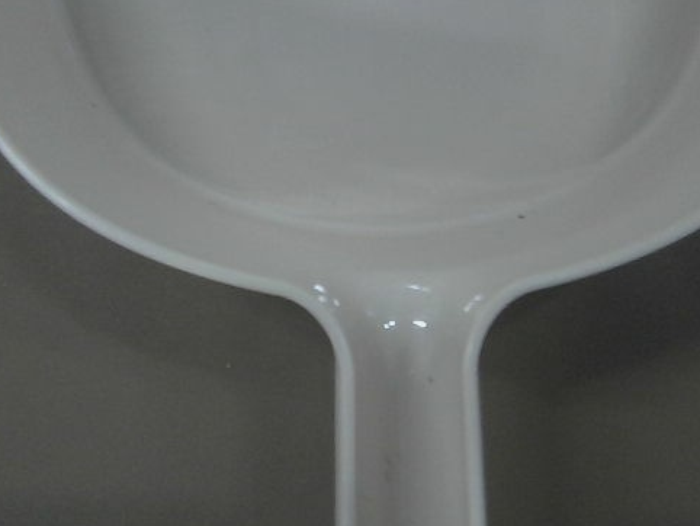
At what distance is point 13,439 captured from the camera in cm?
21.2

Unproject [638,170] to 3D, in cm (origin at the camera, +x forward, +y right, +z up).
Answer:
(18.3, 7.8, 2.5)

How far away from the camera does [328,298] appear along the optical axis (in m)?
0.174

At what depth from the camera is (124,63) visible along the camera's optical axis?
19.8cm

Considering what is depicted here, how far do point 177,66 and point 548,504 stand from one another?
17.6 cm

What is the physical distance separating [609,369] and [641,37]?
100 millimetres

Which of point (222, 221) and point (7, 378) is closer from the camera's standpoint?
point (222, 221)

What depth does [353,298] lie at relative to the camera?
0.579 feet

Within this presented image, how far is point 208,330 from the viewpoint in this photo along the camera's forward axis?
0.209 metres

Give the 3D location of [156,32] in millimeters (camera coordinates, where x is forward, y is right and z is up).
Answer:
(198, -57, 67)

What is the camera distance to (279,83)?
19.9cm

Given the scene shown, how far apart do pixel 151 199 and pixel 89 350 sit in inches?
2.35

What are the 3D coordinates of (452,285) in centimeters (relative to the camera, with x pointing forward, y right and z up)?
(17.6, 2.7, -0.6)

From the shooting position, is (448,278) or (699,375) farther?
(699,375)

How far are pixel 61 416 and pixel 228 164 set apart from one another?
0.095 metres

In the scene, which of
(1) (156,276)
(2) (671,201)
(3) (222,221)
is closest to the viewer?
(2) (671,201)

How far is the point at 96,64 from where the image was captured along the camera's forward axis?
196 mm

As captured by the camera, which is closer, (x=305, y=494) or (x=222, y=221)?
(x=222, y=221)

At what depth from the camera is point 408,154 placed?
200mm

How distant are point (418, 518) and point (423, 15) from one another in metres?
0.139

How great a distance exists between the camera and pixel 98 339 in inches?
8.24

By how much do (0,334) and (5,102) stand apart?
0.080 m

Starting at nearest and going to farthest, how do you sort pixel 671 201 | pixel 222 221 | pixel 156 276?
pixel 671 201, pixel 222 221, pixel 156 276
